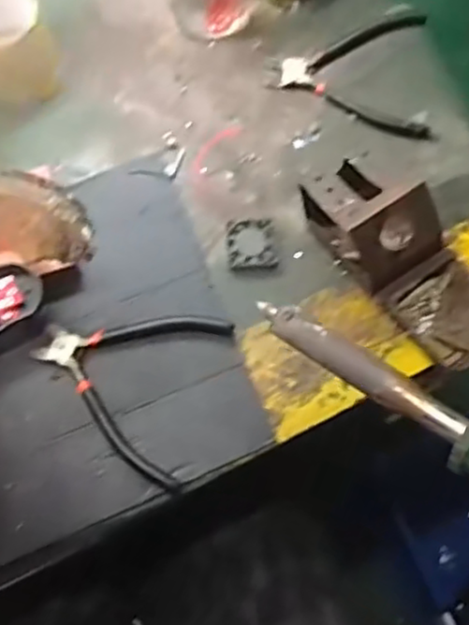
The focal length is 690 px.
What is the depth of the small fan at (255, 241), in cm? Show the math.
Edge pixels: (225, 244), (275, 244)
Actual size across the view: about 4.1 cm
Apparent size = 275 - 225 = 50 px
Distance from the camera = focal length * actual size / apparent size = 690 * 4.1 / 50 = 56.6 cm
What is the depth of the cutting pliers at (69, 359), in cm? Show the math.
Edge pixels: (46, 334), (233, 334)
Actual size across the view: about 14.1 cm
Apparent size = 233 - 46 = 187 px
Distance from the camera = focal length * actual size / apparent size = 690 * 14.1 / 187 = 52.0 cm
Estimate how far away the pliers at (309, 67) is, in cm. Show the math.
Edge pixels: (274, 66), (432, 136)
Actual size across the view: about 15.3 cm
Apparent size = sqrt((432 - 274)^2 + (136 - 66)^2) = 173 px
Distance from the camera = focal length * actual size / apparent size = 690 * 15.3 / 173 = 61.0 cm
